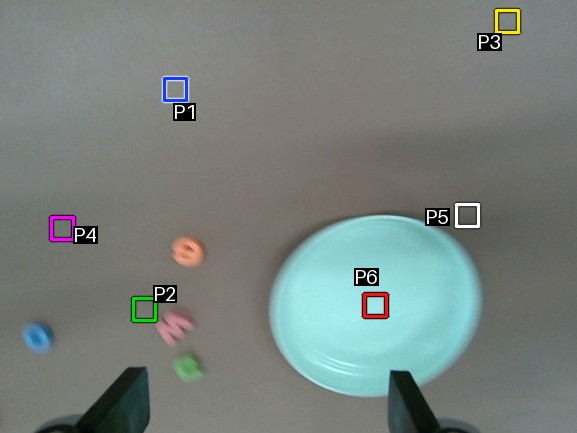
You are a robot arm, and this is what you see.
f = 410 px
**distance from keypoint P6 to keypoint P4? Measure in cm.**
31.1 cm

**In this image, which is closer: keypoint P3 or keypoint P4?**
Keypoint P3

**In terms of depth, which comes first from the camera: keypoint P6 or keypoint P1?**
Keypoint P1

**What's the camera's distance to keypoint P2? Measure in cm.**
41.5 cm

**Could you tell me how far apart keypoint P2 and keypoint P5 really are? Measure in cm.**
33.2 cm

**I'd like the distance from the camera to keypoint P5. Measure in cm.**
38.5 cm

